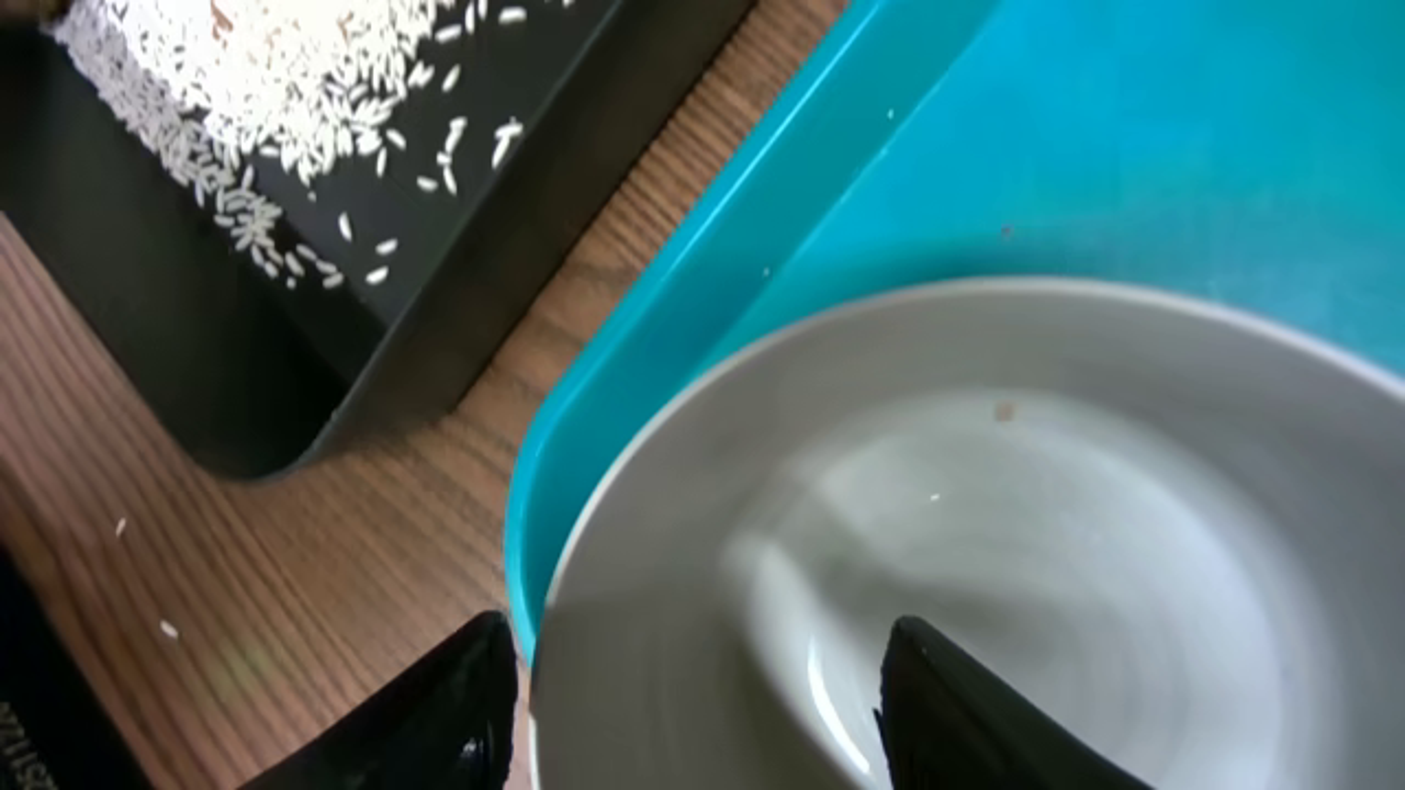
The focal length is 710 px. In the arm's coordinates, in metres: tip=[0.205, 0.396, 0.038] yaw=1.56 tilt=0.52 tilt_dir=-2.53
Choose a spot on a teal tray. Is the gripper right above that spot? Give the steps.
Teal tray: pixel (1138, 141)
Spot straight below the gripper: (759, 581)
Offset right in the image: about 0.062 m
Offset up in the image: about 0.077 m
Image right, in the arm's axes = (cos(yaw), sin(yaw)) = (cos(1.56), sin(1.56)) = (0.011, 1.000)
Image up, in the arm's axes = (-sin(yaw), cos(yaw)) = (-1.000, 0.011)
Move = offset right * image right + offset up * image up = 0.062 * (0.011, 1.000) + 0.077 * (-1.000, 0.011) = (-0.076, 0.063) m
Goal = tip + move = (0.205, 0.396) + (-0.076, 0.063) = (0.129, 0.459) m
Distance to move = sqrt((-0.076)^2 + 0.063^2) = 0.099 m
Lined up (within 0.02 m)? 0.099 >= 0.02, so no
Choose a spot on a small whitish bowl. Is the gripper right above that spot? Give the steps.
Small whitish bowl: pixel (1065, 464)
Spot straight below the gripper: (759, 581)
Offset right in the image: about 0.051 m
Offset up in the image: about 0.024 m
Image right, in the arm's axes = (cos(yaw), sin(yaw)) = (cos(1.56), sin(1.56)) = (0.011, 1.000)
Image up, in the arm's axes = (-sin(yaw), cos(yaw)) = (-1.000, 0.011)
Move = offset right * image right + offset up * image up = 0.051 * (0.011, 1.000) + 0.024 * (-1.000, 0.011) = (-0.023, 0.051) m
Goal = tip + move = (0.205, 0.396) + (-0.023, 0.051) = (0.182, 0.447) m
Distance to move = sqrt((-0.023)^2 + 0.051^2) = 0.056 m
Lined up (within 0.02 m)? 0.056 >= 0.02, so no
